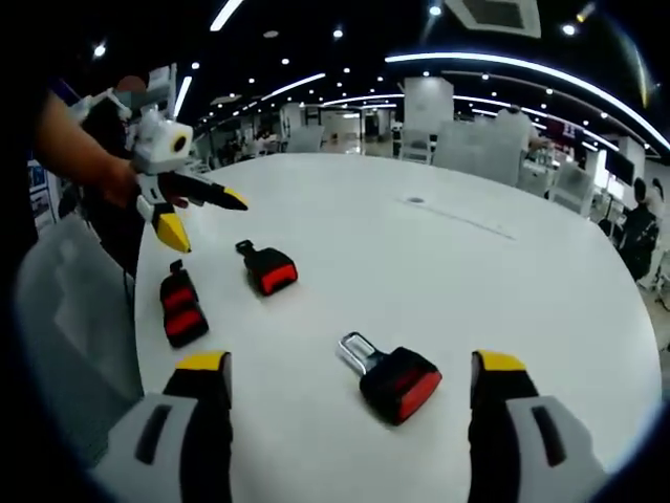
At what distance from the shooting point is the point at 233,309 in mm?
233

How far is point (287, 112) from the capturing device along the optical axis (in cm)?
555.1

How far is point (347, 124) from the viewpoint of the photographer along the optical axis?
18.731 ft

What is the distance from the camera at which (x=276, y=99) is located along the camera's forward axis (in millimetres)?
5390

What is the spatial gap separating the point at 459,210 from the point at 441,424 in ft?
1.564

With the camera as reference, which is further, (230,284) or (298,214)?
(298,214)

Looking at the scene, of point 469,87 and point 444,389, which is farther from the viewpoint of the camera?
point 469,87

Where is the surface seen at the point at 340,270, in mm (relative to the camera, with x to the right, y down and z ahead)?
(7, 25, 289)

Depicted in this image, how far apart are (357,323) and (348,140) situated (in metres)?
6.503

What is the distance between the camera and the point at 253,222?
17.69 inches

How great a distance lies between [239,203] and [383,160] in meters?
0.992

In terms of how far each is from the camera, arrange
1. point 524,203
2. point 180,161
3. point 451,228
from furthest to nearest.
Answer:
1. point 524,203
2. point 451,228
3. point 180,161

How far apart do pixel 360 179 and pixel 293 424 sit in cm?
70.7

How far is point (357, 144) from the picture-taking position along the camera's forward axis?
228.48 inches

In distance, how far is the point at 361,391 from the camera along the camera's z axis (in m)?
0.142

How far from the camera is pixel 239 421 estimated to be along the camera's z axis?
4.80 inches

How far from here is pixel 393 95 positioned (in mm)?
5106

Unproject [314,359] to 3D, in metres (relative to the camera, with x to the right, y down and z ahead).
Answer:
(-0.019, 0.095, 0.177)

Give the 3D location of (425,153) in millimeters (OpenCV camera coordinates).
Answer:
(1196, -1323, 2581)

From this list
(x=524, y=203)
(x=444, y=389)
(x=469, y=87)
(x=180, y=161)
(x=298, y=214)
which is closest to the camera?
(x=444, y=389)

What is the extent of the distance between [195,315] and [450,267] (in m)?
0.321

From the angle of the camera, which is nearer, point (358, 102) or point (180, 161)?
point (180, 161)

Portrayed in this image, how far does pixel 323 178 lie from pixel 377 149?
17.430 feet
